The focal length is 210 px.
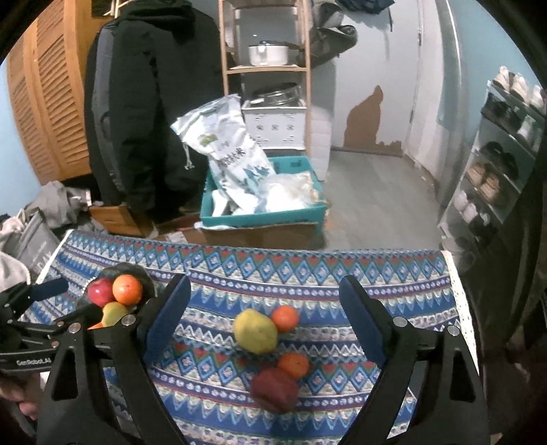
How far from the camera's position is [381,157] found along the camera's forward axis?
1.501 m

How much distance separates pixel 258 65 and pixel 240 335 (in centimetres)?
79.8

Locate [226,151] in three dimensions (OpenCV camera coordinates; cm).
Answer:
(-11.0, -20.3, 58.6)

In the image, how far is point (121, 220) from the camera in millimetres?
874

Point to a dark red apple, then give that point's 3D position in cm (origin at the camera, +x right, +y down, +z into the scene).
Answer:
(273, 389), at (1.2, 21.6, 21.0)

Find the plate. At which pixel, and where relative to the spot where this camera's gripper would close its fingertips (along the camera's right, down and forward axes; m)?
(136,270), offset (-0.273, 0.067, 0.252)

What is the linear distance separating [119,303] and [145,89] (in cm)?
55.8

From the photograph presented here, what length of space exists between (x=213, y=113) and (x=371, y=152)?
4.836 feet

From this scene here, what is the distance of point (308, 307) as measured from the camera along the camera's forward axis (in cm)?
35.8

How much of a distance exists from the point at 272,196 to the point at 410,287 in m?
0.432

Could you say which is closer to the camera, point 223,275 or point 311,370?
point 311,370

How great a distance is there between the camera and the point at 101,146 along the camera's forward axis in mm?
518

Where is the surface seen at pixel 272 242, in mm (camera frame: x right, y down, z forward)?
(24, 63, 633)

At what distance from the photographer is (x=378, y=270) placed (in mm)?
377

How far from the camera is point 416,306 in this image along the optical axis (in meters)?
0.319

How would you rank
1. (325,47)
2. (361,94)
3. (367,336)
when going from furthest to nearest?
(361,94) → (325,47) → (367,336)

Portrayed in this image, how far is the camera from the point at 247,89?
0.869 meters

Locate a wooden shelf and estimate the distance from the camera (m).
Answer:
[267, 68], 0.584 m

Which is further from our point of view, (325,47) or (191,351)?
(325,47)

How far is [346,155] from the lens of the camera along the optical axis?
151.1cm

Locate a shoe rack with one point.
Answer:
(495,170)
